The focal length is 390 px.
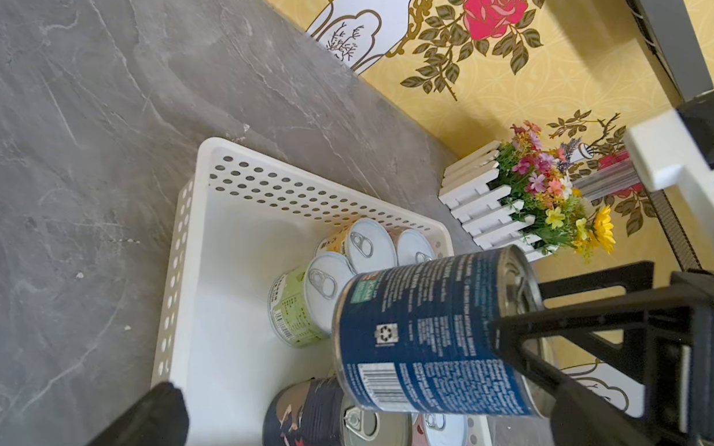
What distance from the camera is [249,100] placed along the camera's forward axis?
1.539 feet

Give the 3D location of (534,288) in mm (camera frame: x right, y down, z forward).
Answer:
(110, 37, 241)

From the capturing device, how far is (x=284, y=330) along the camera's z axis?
39.2 cm

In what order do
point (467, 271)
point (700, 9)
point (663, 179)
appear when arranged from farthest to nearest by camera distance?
point (700, 9)
point (467, 271)
point (663, 179)

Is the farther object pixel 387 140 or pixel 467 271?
pixel 387 140

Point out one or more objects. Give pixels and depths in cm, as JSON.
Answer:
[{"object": "white basket", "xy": [184, 270], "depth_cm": 26.9}]

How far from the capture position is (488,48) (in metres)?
0.64

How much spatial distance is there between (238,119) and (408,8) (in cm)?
32.9

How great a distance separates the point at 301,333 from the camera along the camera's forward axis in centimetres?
38.1

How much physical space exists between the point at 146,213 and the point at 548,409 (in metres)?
0.33

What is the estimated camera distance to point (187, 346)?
25.6cm

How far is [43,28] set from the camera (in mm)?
330

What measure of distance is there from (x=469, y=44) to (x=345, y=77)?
21.9 centimetres

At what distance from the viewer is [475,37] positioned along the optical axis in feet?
2.04

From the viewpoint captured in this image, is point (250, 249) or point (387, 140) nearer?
point (250, 249)

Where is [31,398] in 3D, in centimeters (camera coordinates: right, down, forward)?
(-20.8, 10.4, 26.1)

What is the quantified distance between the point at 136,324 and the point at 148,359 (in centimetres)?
2.7

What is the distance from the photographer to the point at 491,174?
640 mm
